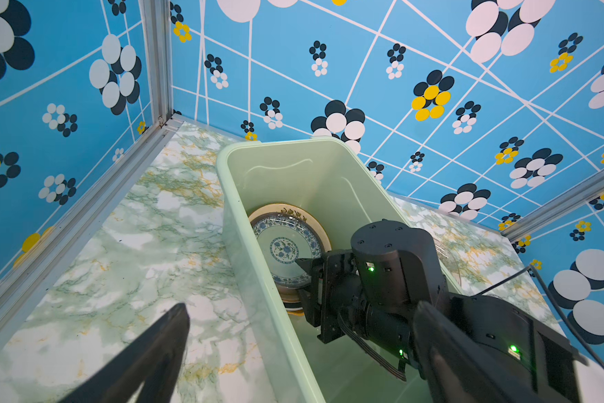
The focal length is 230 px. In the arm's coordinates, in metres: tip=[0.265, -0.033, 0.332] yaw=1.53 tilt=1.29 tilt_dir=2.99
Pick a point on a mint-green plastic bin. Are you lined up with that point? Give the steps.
Mint-green plastic bin: at (310, 174)
Going straight down, the gripper lands at: (210, 398)
Error right in the image ≈ 0.101 m
Error up in the image ≈ 0.313 m
Image right, in the arm's axes = (cos(yaw), sin(yaw)) = (cos(1.53), sin(1.53)) = (0.041, 0.999)
Image up, in the arm's axes = (-sin(yaw), cos(yaw)) = (-0.999, 0.041)
Move = error right × image right + error up × image up = 0.101 × (0.041, 0.999) + 0.313 × (-0.999, 0.041) = (-0.309, 0.114) m
New position = tip + move = (0.265, -0.033) + (-0.309, 0.114) = (-0.044, 0.081) m
Distance to move = √((-0.309)² + 0.114²) = 0.329 m
Lined up (within 0.02 m)? 0.329 ≥ 0.02, so no
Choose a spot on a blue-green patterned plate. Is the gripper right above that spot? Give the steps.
Blue-green patterned plate: at (287, 238)
Going straight down, the gripper lands at: (210, 398)
Error right in the image ≈ 0.082 m
Error up in the image ≈ 0.216 m
Image right, in the arm's axes = (cos(yaw), sin(yaw)) = (cos(1.53), sin(1.53)) = (0.041, 0.999)
Image up, in the arm's axes = (-sin(yaw), cos(yaw)) = (-0.999, 0.041)
Move = error right × image right + error up × image up = 0.082 × (0.041, 0.999) + 0.216 × (-0.999, 0.041) = (-0.212, 0.091) m
New position = tip + move = (0.265, -0.033) + (-0.212, 0.091) = (0.053, 0.058) m
Distance to move = √((-0.212)² + 0.091²) = 0.231 m
Lined up (within 0.02 m)? 0.231 ≥ 0.02, so no
